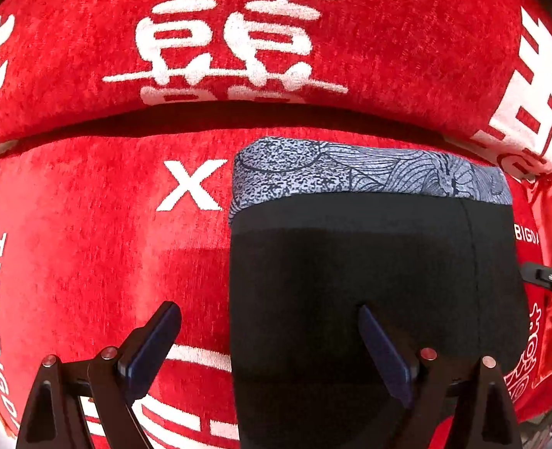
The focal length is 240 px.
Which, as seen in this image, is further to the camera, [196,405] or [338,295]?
[196,405]

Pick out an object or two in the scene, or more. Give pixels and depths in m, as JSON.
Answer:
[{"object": "red sofa backrest", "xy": [228, 44], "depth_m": 0.138}, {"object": "grey patterned waistband", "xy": [366, 171], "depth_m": 0.119}, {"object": "folded black pants", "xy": [375, 283], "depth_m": 0.110}, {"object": "red sofa seat", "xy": [92, 252], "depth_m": 0.174}]

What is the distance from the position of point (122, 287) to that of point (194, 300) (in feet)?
0.258

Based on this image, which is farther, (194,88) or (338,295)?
(194,88)

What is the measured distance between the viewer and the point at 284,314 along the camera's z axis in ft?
0.344

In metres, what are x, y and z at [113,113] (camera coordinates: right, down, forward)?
(-0.155, -0.111, 0.173)

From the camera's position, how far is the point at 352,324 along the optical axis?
0.103 meters

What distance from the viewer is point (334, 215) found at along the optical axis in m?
0.114

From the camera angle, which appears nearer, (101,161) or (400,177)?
(400,177)

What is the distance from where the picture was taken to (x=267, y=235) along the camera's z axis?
11.4 cm

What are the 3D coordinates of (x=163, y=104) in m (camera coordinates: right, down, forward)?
(-0.109, -0.119, 0.194)

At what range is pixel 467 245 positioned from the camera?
122 mm

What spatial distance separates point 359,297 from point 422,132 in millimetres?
242

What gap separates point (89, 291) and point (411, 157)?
10.93 inches

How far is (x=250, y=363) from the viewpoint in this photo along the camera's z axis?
0.336 feet

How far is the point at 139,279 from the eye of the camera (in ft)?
0.599

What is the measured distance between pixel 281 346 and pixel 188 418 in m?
0.124

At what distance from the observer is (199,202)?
7.70 inches
